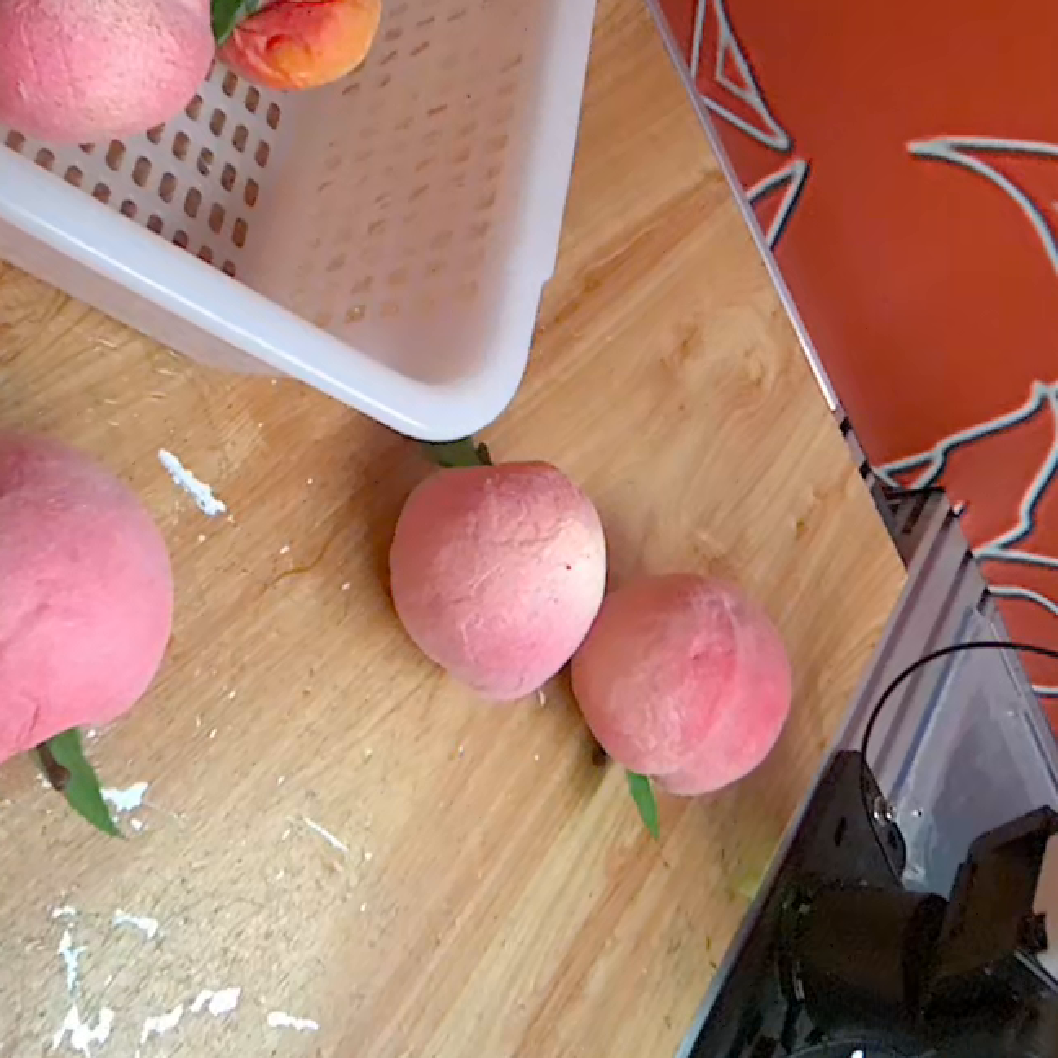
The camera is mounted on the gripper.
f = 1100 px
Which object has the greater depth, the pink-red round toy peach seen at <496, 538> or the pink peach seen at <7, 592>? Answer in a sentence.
Of the two, the pink-red round toy peach seen at <496, 538> and the pink peach seen at <7, 592>, the farther is the pink-red round toy peach.
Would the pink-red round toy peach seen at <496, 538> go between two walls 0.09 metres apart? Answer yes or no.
Yes
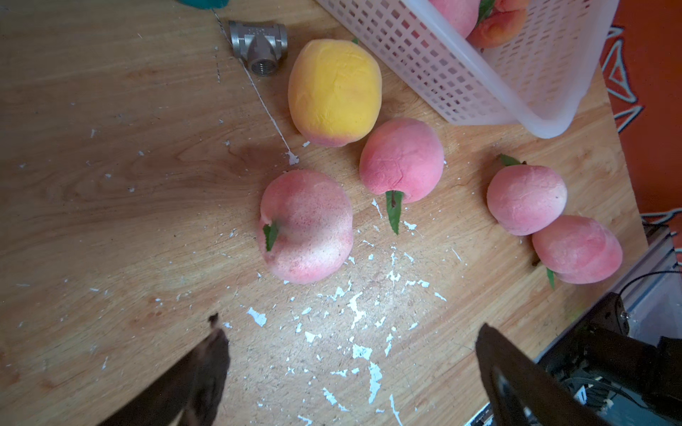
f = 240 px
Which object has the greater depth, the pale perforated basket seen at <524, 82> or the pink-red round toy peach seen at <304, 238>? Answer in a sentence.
Of the two, the pale perforated basket seen at <524, 82> and the pink-red round toy peach seen at <304, 238>, the farther is the pale perforated basket.
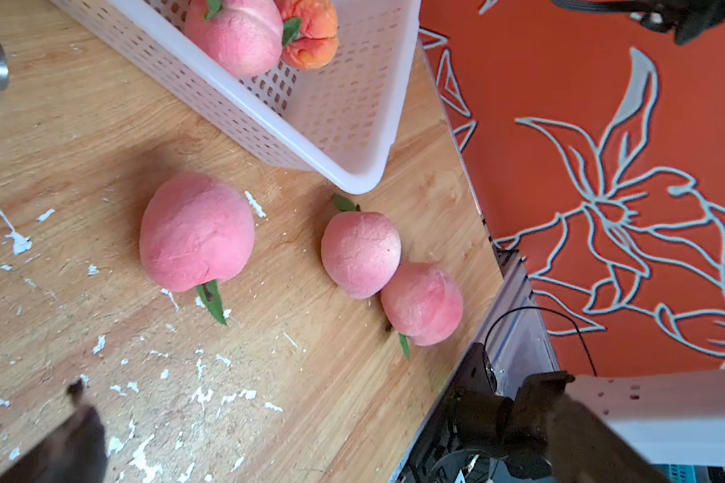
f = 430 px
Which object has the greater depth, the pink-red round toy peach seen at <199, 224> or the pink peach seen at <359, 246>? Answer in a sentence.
Of the two, the pink-red round toy peach seen at <199, 224> and the pink peach seen at <359, 246>, the farther is the pink peach.
